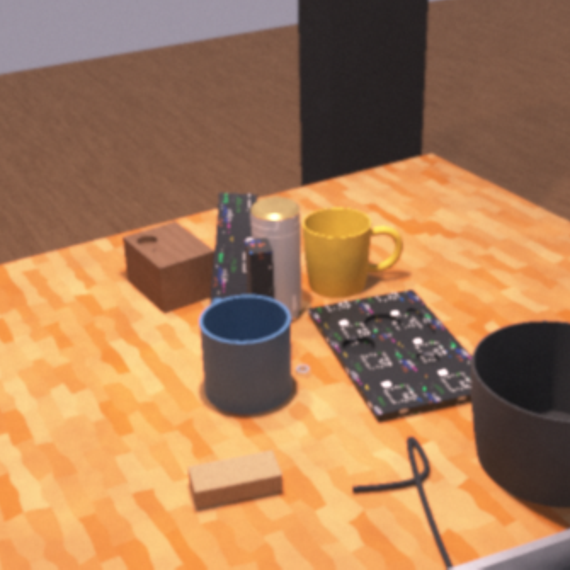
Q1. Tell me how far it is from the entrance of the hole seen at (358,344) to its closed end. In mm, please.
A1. 9

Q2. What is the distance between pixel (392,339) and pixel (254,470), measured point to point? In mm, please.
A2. 253

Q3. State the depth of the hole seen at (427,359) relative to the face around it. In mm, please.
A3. 5

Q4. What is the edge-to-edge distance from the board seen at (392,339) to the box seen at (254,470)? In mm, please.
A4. 112

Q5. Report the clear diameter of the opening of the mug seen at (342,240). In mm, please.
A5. 76

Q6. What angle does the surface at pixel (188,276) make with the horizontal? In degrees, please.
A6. 90

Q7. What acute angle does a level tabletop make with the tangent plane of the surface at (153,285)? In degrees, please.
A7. 90

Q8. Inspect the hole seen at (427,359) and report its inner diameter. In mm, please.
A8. 26

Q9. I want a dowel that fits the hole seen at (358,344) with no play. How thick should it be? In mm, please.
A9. 35

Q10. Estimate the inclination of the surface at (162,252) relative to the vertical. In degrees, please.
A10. 88

